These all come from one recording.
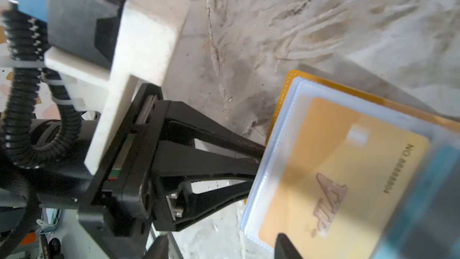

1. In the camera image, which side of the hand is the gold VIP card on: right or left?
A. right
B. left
A
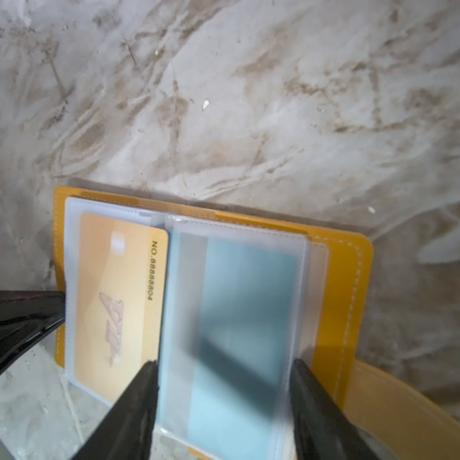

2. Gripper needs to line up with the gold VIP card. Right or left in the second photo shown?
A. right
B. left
B
